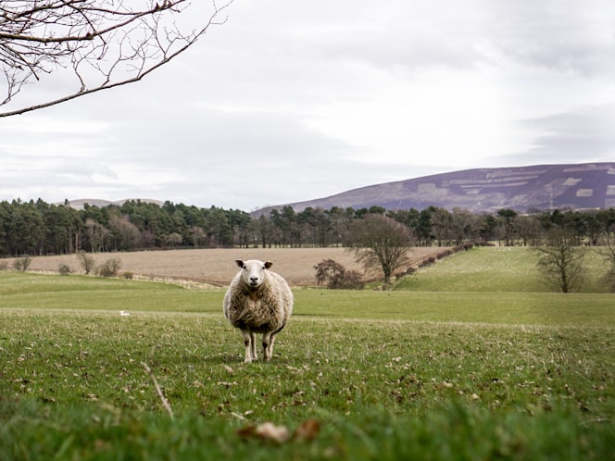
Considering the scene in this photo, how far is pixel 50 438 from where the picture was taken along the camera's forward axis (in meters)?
3.61

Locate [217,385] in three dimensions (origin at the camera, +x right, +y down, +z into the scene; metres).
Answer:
(-1.66, 2.83, 10.82)

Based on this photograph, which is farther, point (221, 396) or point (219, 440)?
point (221, 396)

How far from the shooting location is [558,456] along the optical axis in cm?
298

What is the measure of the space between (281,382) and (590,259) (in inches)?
2173

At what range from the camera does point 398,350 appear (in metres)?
18.5

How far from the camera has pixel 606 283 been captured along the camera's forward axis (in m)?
65.8

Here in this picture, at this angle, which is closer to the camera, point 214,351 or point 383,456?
point 383,456

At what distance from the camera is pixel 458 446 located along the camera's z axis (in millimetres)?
2970

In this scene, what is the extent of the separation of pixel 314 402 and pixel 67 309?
3757 cm

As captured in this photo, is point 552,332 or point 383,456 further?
point 552,332

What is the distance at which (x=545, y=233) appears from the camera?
2554cm

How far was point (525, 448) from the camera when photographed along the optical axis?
2944mm

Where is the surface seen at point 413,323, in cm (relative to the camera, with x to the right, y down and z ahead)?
(537, 476, 3117)

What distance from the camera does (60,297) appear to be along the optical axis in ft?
198

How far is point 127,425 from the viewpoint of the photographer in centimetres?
390

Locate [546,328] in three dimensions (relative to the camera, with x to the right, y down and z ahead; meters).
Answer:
(10.59, 4.34, 27.63)

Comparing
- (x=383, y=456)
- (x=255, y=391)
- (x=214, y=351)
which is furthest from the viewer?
(x=214, y=351)

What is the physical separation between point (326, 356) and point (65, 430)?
1253 cm

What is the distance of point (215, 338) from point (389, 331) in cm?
792

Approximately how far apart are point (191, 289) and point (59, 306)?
28605 mm

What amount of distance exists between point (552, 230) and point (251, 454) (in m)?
21.8

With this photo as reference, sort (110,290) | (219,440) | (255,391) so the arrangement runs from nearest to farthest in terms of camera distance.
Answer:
(219,440)
(255,391)
(110,290)
